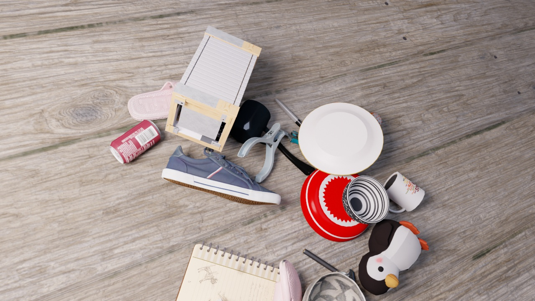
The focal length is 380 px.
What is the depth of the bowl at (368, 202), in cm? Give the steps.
Edge pixels: (365, 175), (365, 224)
True size across the line of sight ≈ 12.3 cm
Size in pixels = 224 − 175 = 49 px
Depth = focal length × true size / size in pixels = 380 × 12.3 / 49 = 95.4 cm
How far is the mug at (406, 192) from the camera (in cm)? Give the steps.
Edge pixels: (384, 182), (417, 206)
True size across the line of sight ≈ 11.5 cm
Size in pixels = √((417 − 384)² + (206 − 182)²) = 41 px
Depth = focal length × true size / size in pixels = 380 × 11.5 / 41 = 106.6 cm
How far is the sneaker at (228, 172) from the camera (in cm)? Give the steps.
Edge pixels: (167, 162), (280, 196)
True size across the line of sight ≈ 29.1 cm
Size in pixels = √((280 − 167)² + (196 − 162)²) = 118 px
Depth = focal length × true size / size in pixels = 380 × 29.1 / 118 = 93.7 cm
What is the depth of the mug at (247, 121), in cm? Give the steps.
Edge pixels: (258, 101), (241, 143)
True size across the line of sight ≈ 12.2 cm
Size in pixels = √((258 − 241)² + (143 − 101)²) = 45 px
Depth = focal length × true size / size in pixels = 380 × 12.2 / 45 = 103.0 cm
